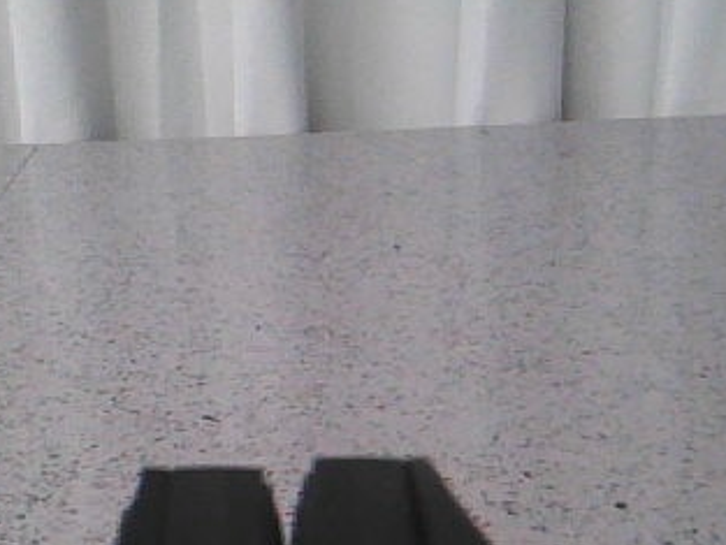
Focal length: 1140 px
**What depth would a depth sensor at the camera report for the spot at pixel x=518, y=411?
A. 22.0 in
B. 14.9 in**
B

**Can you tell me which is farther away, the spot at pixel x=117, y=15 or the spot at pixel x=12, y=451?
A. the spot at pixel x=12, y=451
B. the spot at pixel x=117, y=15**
B

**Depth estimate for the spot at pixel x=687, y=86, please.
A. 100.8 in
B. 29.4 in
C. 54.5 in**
B

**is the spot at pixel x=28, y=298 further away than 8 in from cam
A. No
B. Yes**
B

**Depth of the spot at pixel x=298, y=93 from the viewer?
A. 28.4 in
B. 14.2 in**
A

